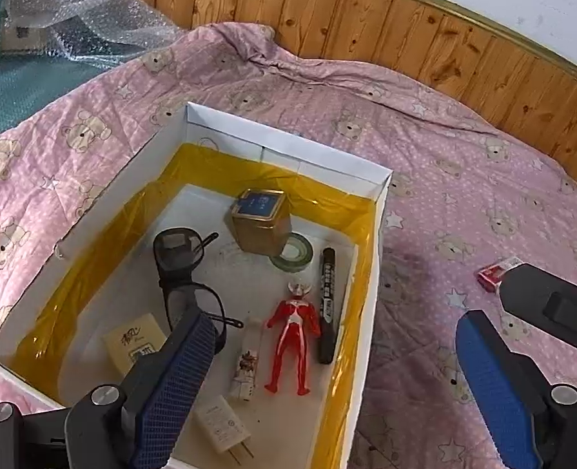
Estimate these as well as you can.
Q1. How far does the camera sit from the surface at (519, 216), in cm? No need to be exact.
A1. 57 cm

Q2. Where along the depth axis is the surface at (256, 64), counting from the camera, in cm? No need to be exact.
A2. 68 cm

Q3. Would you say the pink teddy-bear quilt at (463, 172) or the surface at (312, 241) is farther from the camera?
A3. the pink teddy-bear quilt at (463, 172)

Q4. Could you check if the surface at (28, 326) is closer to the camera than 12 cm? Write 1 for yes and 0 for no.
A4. 0

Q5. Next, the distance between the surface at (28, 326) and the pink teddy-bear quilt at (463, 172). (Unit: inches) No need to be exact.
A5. 25 in

